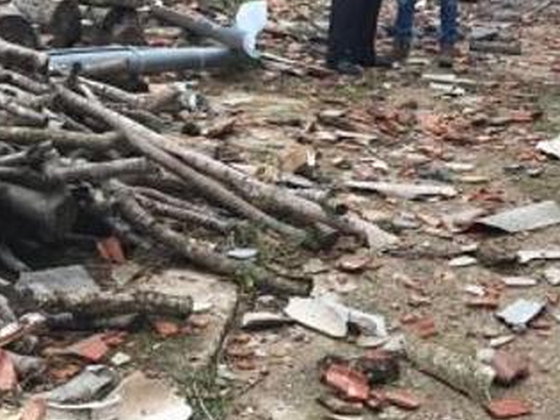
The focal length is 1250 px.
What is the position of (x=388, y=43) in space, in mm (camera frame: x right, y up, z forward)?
(878, 1355, 10108)

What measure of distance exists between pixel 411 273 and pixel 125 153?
49.6 inches

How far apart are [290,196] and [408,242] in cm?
53

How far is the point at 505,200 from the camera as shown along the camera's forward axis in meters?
5.87

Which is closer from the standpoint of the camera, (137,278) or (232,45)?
(137,278)

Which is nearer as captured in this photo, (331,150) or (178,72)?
(331,150)

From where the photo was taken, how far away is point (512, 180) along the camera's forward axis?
6.23m

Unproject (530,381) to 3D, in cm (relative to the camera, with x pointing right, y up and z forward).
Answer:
(78, -54, 385)

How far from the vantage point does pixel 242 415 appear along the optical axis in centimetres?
361

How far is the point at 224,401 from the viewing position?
3.68m

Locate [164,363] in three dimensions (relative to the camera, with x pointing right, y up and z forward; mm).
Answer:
(-342, -463, 3907)

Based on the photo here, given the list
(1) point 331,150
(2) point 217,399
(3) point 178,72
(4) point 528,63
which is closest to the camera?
(2) point 217,399

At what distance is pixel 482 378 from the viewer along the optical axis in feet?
12.4

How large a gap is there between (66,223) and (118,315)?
22.4 inches

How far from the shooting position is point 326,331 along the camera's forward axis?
4178mm

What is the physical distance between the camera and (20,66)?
19.0 feet

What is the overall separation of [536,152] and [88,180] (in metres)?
2.92

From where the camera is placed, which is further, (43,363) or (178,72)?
(178,72)

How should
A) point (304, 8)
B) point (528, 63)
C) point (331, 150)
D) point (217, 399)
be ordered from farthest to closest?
point (304, 8)
point (528, 63)
point (331, 150)
point (217, 399)

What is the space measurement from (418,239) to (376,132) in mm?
1951

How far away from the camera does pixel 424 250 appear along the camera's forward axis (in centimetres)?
510

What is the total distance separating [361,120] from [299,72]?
146cm

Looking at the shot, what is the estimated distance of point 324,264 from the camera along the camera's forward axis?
4.85m
